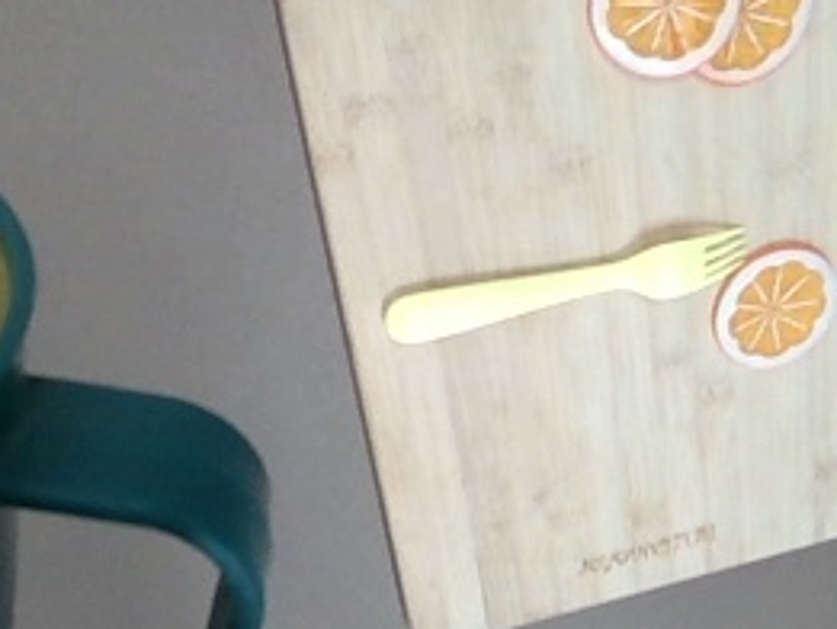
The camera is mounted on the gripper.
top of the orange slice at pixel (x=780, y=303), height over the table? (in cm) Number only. 2.1
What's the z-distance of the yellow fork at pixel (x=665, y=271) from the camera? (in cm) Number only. 52.5
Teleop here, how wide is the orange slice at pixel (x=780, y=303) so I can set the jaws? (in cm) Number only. 5.9
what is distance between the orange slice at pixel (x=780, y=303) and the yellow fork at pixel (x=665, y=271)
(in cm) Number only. 6.2
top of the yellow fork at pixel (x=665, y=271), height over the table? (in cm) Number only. 2.4
